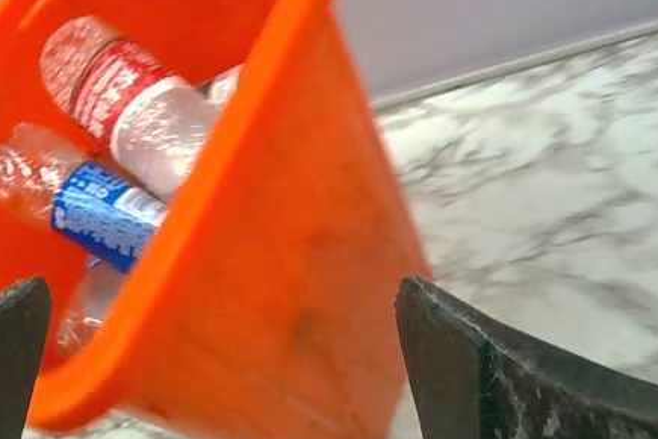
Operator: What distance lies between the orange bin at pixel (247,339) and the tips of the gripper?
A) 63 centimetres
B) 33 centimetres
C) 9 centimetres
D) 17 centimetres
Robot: D)
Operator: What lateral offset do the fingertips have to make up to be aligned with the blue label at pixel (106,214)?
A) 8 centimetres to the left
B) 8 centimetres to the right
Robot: A)
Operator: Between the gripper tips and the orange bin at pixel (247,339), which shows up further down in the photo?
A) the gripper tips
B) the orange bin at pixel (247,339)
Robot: B)
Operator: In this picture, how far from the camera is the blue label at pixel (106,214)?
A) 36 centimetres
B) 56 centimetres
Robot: A)
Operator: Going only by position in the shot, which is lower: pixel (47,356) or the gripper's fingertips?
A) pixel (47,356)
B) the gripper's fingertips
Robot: A)
